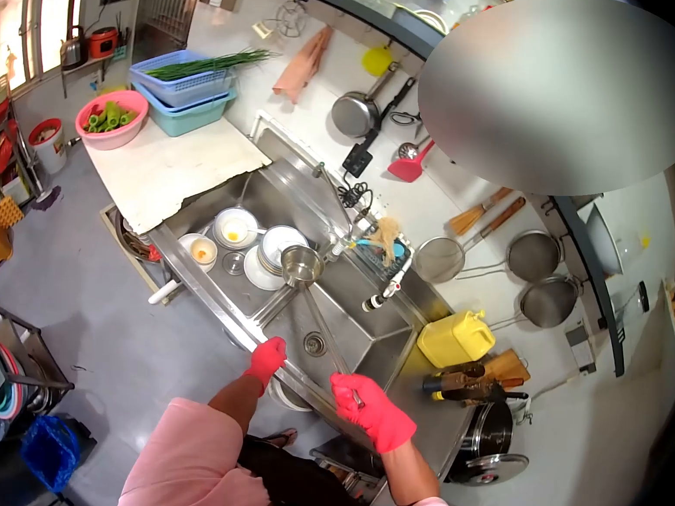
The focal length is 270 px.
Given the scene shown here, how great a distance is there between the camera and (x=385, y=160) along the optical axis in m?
0.856

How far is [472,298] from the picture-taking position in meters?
1.092

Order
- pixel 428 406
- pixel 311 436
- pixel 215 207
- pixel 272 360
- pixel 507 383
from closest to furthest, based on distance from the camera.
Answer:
pixel 272 360 < pixel 507 383 < pixel 428 406 < pixel 215 207 < pixel 311 436

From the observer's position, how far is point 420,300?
42.25 inches

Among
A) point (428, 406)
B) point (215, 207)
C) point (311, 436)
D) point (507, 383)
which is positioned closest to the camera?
point (507, 383)

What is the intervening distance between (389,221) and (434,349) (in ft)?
1.813

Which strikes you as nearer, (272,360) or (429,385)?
(272,360)

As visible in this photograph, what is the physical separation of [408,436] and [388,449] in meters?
0.041

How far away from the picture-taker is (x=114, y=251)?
1195 millimetres

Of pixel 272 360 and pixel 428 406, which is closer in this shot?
pixel 272 360

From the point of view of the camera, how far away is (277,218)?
116.5 centimetres

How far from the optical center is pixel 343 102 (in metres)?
0.754

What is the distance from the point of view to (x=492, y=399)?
96.9 cm

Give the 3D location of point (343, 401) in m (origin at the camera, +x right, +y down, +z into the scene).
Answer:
(0.017, 0.254, 0.408)

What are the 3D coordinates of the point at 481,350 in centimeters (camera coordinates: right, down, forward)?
(54.7, 35.6, 84.2)

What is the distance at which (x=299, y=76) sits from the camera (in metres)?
0.712

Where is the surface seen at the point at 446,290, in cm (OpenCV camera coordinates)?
(49.2, 16.6, 111.9)

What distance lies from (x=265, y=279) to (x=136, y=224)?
1.910 ft

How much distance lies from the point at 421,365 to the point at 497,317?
15.86 inches

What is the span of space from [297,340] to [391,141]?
864 mm

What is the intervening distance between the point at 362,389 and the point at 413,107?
734mm

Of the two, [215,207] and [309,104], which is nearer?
[309,104]

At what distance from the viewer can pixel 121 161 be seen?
732mm
